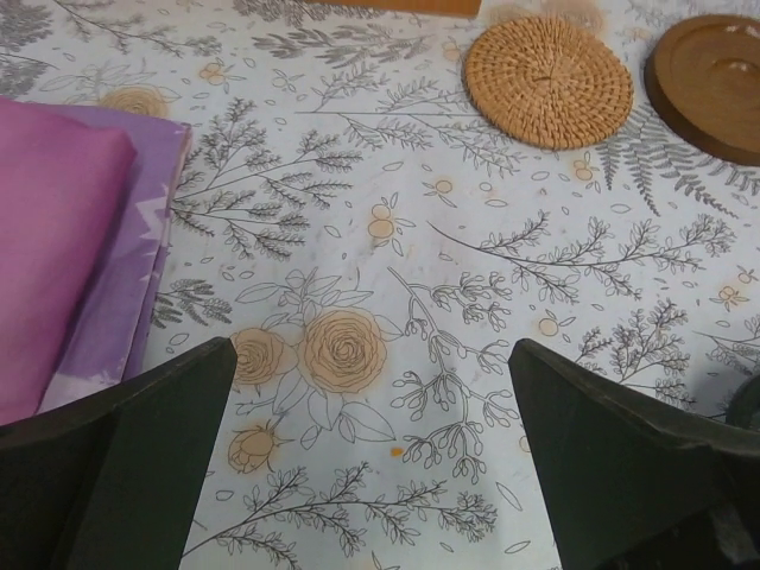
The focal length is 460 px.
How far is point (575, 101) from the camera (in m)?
0.263
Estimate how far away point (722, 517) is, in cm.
6.1
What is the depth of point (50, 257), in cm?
17.5
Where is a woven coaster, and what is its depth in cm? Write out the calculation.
Pixel: (544, 80)
Opposite edges: (472, 45), (624, 121)
Size in the image = √((624 - 472)² + (121 - 45)²) = 170 px
True size ≈ 9.8 cm
Depth = focal length × true size / size in the image = 460 × 9.8 / 170 = 26.5 cm
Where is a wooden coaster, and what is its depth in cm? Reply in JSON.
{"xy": [703, 65], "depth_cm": 27.5}
